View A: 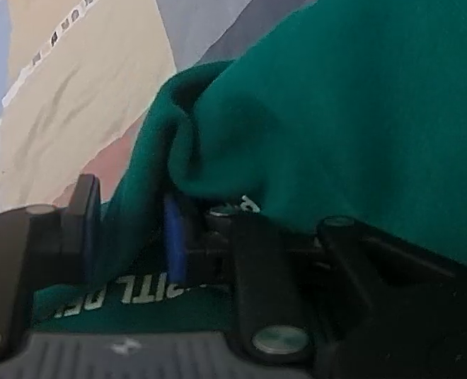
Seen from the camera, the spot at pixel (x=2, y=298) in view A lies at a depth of 6.7 cm.
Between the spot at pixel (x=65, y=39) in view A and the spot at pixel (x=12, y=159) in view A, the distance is 13.4 cm.
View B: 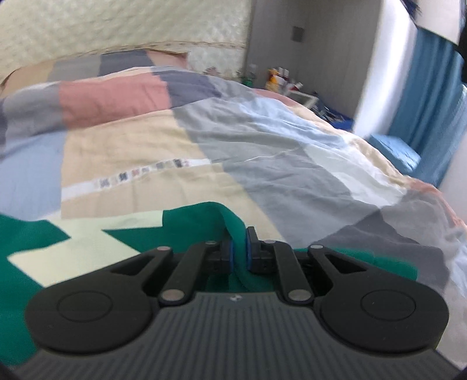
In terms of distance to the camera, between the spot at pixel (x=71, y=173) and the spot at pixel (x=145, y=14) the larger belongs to the spot at pixel (x=145, y=14).
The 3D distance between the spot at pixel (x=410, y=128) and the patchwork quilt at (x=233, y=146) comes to 138.9 cm.
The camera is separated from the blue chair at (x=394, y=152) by 92.5 cm.
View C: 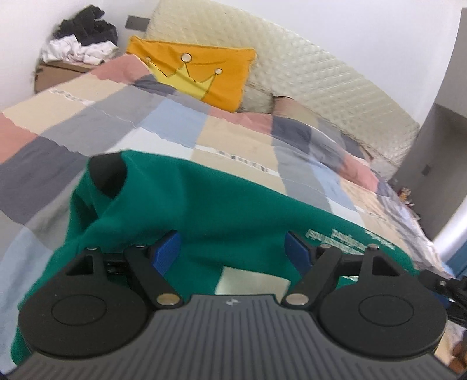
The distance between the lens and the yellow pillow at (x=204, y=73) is 88.2 cm.
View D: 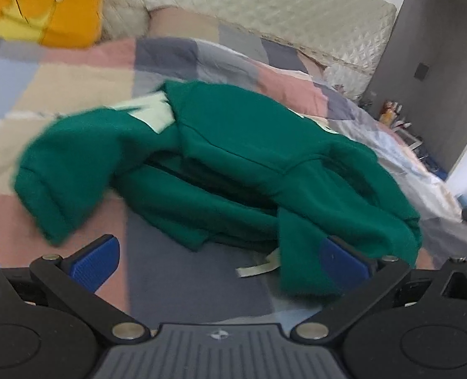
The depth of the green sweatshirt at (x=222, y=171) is 36.5 cm.
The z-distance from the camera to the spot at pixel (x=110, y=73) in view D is 65.7 cm.
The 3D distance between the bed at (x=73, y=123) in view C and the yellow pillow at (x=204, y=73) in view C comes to 64.7 cm.
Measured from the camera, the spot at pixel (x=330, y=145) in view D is 39.1 cm away.
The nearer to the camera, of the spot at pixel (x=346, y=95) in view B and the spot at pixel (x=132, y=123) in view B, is the spot at pixel (x=132, y=123) in view B.
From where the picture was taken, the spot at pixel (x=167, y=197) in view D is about 35.3 cm away.
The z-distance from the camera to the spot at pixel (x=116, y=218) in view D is 35.1 cm.
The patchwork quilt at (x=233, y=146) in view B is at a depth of 36.7 cm.
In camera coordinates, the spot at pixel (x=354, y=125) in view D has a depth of 90.2 cm.
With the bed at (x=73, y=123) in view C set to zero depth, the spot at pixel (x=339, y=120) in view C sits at 69.7 cm.
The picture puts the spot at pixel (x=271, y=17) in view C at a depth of 91.0 cm.
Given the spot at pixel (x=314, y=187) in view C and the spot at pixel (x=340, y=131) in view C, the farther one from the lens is the spot at pixel (x=340, y=131) in view C.
